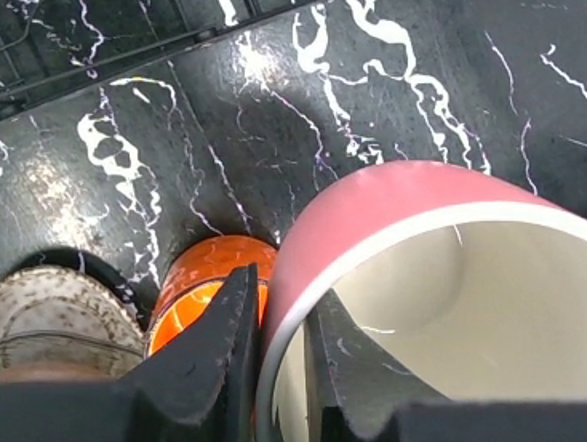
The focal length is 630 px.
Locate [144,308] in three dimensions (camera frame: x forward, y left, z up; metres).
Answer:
(0.379, 0.090, -0.053)

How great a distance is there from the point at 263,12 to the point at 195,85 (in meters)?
0.056

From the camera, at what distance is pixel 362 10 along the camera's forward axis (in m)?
0.352

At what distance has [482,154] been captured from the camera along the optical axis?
0.384 m

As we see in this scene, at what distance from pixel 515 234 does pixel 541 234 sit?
0.015 metres

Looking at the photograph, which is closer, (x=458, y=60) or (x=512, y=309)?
(x=512, y=309)

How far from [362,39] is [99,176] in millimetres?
170

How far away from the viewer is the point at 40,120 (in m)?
0.343

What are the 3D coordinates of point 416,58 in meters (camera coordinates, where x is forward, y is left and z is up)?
(0.363, -0.072, 0.095)

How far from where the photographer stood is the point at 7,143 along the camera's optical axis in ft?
1.128

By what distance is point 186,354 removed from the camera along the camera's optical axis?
92 mm

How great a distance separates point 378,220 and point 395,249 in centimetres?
7.7

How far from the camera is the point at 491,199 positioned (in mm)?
107

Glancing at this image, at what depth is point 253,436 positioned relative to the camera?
0.115m

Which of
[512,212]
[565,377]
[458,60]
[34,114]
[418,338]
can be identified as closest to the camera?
[512,212]

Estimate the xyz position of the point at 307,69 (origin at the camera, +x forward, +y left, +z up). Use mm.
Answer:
(356, -8, 87)

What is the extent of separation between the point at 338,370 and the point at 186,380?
0.020 meters

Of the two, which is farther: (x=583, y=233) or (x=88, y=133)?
(x=88, y=133)

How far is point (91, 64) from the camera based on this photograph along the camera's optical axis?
0.329m

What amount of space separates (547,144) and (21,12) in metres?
0.317

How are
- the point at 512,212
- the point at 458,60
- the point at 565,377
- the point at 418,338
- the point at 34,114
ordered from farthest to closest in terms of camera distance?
the point at 458,60 > the point at 34,114 > the point at 418,338 > the point at 565,377 > the point at 512,212

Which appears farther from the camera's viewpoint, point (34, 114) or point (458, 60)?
point (458, 60)

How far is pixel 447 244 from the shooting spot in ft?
0.609
